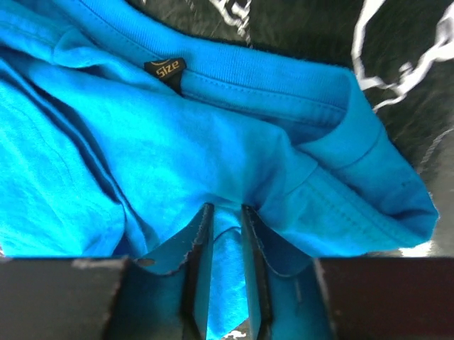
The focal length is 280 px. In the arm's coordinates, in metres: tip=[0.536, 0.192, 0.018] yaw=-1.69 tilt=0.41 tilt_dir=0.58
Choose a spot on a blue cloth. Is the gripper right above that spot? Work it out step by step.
Blue cloth: at (111, 156)
Where the gripper would land: (226, 209)
Error right in the image ~ -0.054 m
Error up in the image ~ 0.032 m
Image right, in the arm's axes = (cos(yaw), sin(yaw)) = (cos(-1.69), sin(-1.69)) = (-0.119, -0.993)
Image up, in the arm's axes = (-sin(yaw), cos(yaw)) = (0.993, -0.119)
Move = error right * image right + error up * image up = -0.054 * (-0.119, -0.993) + 0.032 * (0.993, -0.119) = (0.038, 0.050) m
New position = tip + move = (0.536, 0.192) + (0.038, 0.050) = (0.574, 0.242) m
Length of the move = sqrt(0.038**2 + 0.050**2) = 0.063 m
Lined up (within 0.02 m)? 0.063 >= 0.02, so no
